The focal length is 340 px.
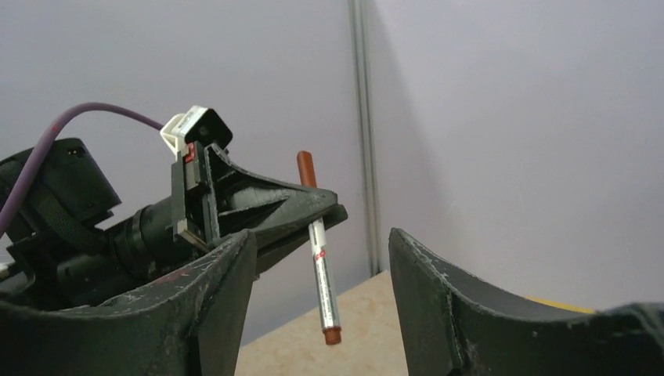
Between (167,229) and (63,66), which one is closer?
(167,229)

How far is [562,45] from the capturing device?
0.576 meters

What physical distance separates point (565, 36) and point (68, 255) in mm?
743

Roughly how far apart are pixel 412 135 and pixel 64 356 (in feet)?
2.843

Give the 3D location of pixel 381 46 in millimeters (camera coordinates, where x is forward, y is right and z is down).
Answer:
(880, 129, -375)

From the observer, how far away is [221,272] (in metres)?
0.100

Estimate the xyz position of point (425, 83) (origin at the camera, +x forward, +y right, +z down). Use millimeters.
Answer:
(800, 221, -253)

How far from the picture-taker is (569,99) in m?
0.583

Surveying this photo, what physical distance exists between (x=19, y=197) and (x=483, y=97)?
73.6cm

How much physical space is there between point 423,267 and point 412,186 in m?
0.815

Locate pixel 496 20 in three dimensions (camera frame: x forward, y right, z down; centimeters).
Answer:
(65.3, 31.9, -33.0)

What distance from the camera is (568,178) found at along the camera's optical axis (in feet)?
1.998

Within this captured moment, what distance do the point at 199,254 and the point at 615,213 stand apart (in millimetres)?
662

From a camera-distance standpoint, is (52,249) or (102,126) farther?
(102,126)

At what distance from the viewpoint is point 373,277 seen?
100.8 centimetres

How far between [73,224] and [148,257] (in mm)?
55

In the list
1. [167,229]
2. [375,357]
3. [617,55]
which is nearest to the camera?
[167,229]

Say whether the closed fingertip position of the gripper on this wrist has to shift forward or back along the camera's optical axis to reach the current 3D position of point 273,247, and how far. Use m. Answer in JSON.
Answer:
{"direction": "forward", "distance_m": 0.084}

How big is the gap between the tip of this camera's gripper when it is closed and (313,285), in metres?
0.819

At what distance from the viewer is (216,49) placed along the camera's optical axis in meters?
0.708

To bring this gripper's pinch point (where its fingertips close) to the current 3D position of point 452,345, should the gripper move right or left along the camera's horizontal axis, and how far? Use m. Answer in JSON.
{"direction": "right", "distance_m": 0.031}

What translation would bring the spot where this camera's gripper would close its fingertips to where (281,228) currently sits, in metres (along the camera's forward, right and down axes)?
(0.069, -0.029, 0.004)

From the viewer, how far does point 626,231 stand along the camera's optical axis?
0.558m

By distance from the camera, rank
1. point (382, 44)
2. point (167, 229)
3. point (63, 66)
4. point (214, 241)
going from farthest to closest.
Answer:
point (382, 44) > point (63, 66) > point (167, 229) > point (214, 241)

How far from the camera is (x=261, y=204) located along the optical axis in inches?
8.97

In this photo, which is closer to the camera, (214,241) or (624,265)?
(214,241)

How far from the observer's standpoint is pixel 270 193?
0.775 feet
